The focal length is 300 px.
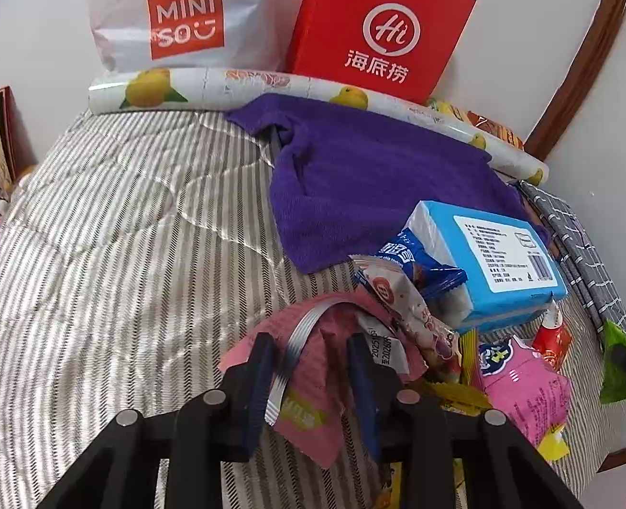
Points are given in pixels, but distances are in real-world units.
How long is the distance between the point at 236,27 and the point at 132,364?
347mm

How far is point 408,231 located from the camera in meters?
0.20

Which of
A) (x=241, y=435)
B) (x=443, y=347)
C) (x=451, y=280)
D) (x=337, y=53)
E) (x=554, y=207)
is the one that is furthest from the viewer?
(x=554, y=207)

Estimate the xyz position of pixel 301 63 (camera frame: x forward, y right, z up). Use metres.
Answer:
(0.343, -0.015, 0.262)

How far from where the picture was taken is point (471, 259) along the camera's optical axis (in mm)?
167

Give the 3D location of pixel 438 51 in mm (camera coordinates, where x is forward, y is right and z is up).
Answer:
(335, 189, 306)

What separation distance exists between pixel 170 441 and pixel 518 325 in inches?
11.29

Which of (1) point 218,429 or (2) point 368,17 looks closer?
(1) point 218,429

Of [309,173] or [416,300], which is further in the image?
[309,173]

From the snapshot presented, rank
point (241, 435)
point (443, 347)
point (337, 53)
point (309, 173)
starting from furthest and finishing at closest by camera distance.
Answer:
point (337, 53) > point (309, 173) > point (443, 347) > point (241, 435)

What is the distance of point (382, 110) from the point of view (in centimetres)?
35.2

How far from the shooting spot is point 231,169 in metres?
0.25

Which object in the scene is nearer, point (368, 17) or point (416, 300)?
point (416, 300)

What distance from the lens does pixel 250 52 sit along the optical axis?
11.67 inches

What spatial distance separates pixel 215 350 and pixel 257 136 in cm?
23.4

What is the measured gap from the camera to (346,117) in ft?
1.11

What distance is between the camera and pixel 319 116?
329 mm

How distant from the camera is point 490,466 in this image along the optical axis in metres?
0.05

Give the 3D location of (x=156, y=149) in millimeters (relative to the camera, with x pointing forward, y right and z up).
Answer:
(246, -152, 104)

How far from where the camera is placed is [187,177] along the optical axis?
232mm

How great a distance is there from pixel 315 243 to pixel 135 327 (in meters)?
0.12

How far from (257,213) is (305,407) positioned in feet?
0.52
